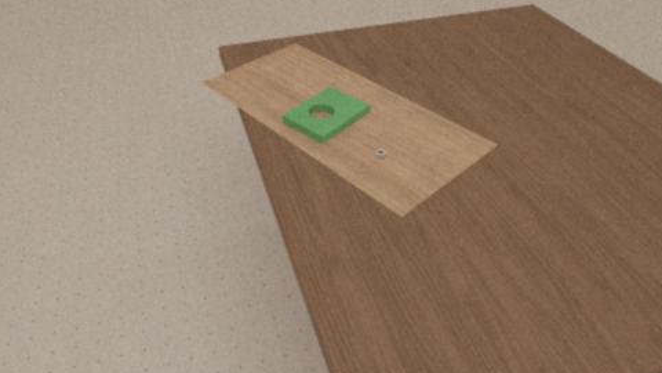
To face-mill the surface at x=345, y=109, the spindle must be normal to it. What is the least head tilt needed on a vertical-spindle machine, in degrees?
approx. 1°
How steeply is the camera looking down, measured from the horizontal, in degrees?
approx. 42°
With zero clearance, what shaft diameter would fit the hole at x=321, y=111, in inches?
approx. 2 inches
